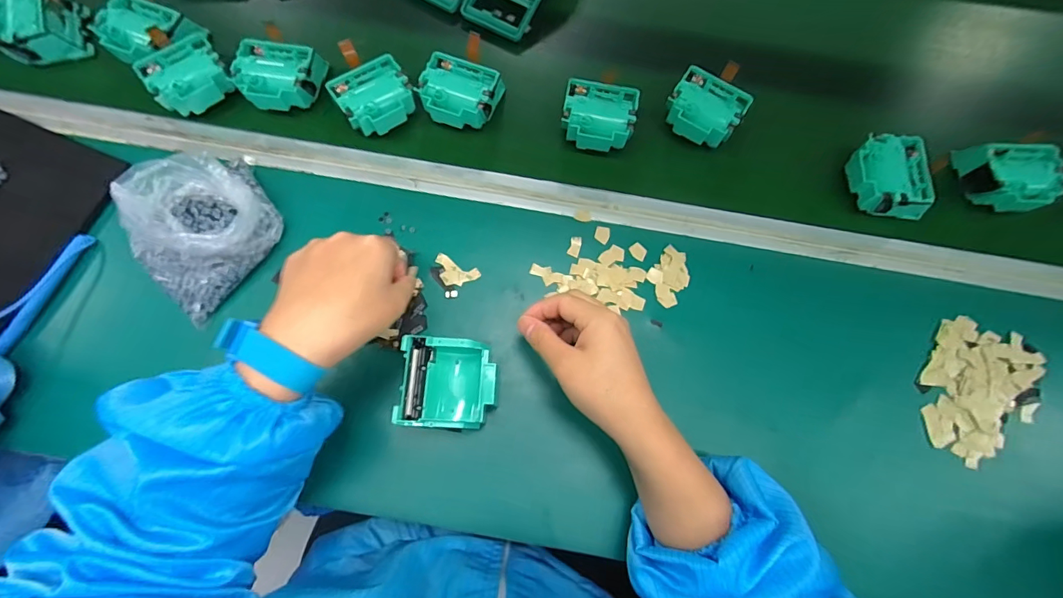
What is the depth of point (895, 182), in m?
0.435
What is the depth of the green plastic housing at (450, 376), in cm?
39.0
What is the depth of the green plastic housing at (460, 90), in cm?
47.9
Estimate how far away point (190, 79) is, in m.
0.454
